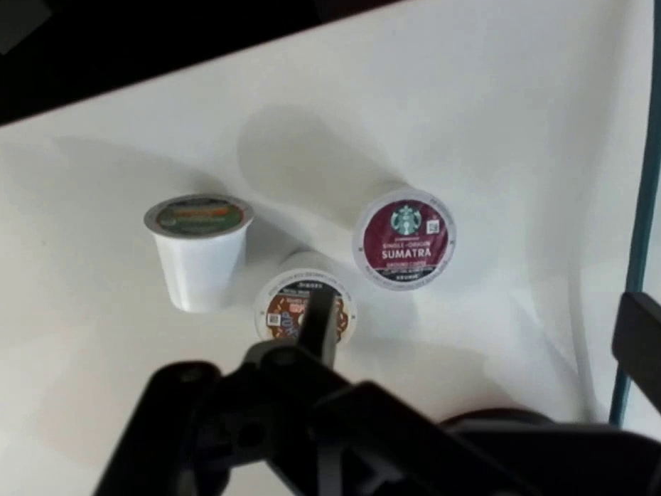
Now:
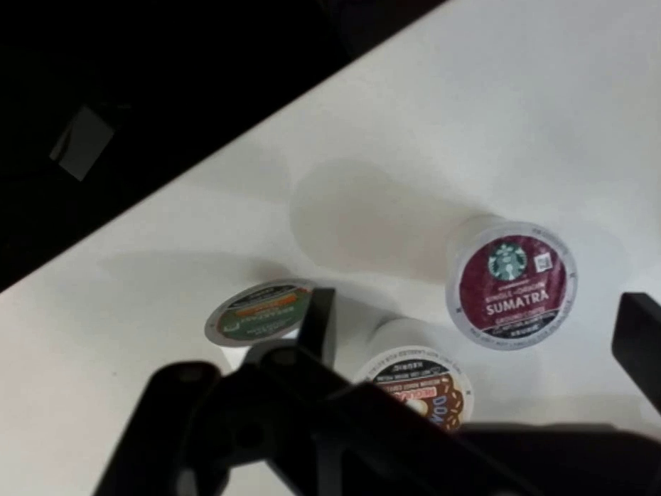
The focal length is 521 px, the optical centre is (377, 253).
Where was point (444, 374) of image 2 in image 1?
[337, 298]
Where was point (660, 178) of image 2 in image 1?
[538, 185]
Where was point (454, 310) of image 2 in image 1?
[357, 249]
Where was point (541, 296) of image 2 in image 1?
[425, 252]
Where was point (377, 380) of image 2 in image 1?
[283, 291]
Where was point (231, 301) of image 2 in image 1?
[170, 201]
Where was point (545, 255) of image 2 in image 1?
[435, 221]
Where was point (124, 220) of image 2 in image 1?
[85, 108]
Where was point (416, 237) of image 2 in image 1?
[339, 185]
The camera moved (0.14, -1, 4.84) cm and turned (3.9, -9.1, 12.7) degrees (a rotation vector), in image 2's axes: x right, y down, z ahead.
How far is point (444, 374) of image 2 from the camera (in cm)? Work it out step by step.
Same point in image 1: (337, 298)
Lens distortion: small
With the camera's turn undone = (337, 298) rotated by (-3.9, 9.1, -12.7) degrees = (434, 333)
Disparity in y = 333 − 374 = -41 px
Pixels from centre = 333 − 253 = 80 px
Depth = (focal length × move down − pixels from centre × move ahead) / disparity = (521 × (-1) − 80 × 4.84) / (-41) = (-521 − 387.2) / (-41) = -908.2 / (-41) = 22.2 cm
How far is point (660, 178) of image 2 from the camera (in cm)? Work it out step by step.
Same point in image 1: (538, 185)
Lens distortion: small
With the camera's turn undone = (538, 185) rotated by (-3.9, 9.1, -12.7) degrees = (615, 173)
Disparity in x = 615 − 660 = -45 px
Pixels from centre = 615 − 377 = 238 px
Depth = (focal length × move right − pixels from centre × move ahead) / disparity = (521 × 0.14 − 238 × 4.84) / (-45) = (72.94 − 1151.92) / (-45) = -1078.98 / (-45) = 24.0 cm
